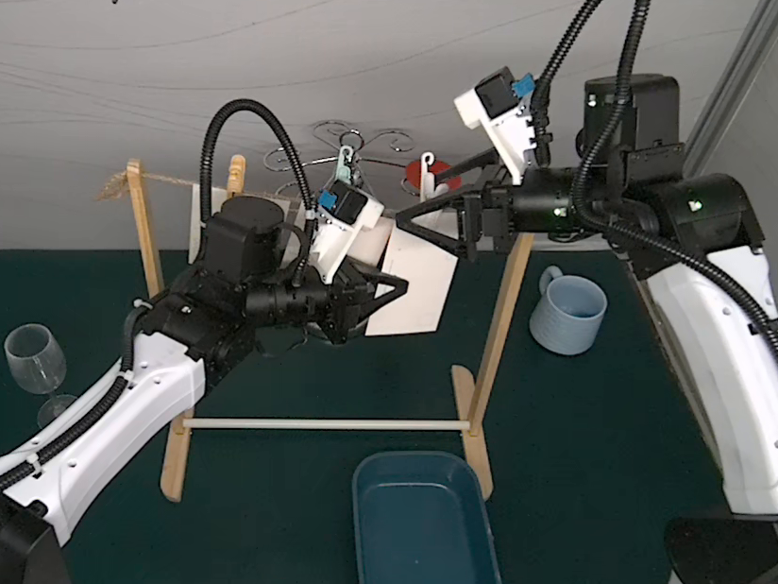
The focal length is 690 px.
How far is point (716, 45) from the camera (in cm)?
98.1
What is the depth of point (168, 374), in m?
0.546
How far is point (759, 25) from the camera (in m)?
0.936
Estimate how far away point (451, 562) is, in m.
0.882
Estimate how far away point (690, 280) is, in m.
0.481
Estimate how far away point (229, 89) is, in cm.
99.8
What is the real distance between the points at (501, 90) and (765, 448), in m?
0.328
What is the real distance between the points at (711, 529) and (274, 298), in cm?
39.2
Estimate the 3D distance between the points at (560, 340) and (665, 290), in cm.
60.8
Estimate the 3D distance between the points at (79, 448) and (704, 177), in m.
0.498
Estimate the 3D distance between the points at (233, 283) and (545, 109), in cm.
30.2
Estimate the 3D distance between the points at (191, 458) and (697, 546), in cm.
64.0
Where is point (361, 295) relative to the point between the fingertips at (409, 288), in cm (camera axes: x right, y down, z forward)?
-5.9, 1.0, -7.8
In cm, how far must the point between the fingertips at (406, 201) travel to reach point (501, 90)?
14.0
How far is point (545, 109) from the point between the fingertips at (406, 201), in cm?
14.9
